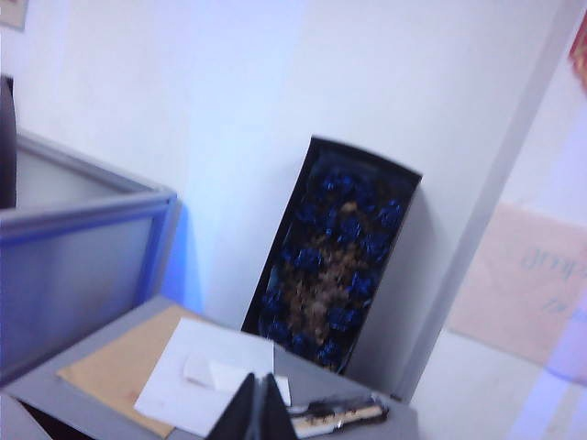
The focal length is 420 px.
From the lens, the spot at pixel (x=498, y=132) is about 76.9 centimeters away.
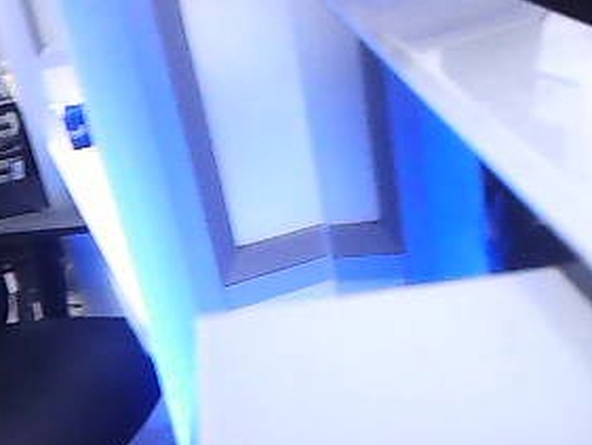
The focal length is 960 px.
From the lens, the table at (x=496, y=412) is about 6.9 centimeters away.
